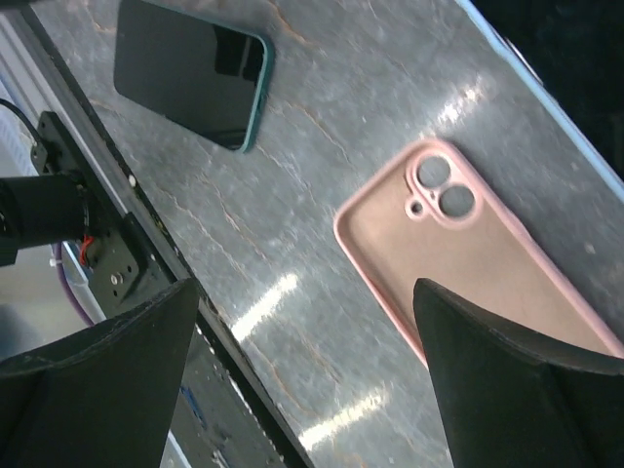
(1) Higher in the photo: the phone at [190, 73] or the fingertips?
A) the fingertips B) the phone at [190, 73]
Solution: B) the phone at [190, 73]
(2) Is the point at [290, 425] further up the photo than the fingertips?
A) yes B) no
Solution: B) no
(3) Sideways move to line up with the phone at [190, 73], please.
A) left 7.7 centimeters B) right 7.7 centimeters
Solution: A) left 7.7 centimeters
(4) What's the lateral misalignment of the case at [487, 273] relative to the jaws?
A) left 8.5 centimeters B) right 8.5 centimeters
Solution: B) right 8.5 centimeters
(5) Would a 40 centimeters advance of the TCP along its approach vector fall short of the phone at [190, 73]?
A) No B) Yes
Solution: A) No
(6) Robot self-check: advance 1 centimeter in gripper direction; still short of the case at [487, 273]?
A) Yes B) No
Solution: A) Yes
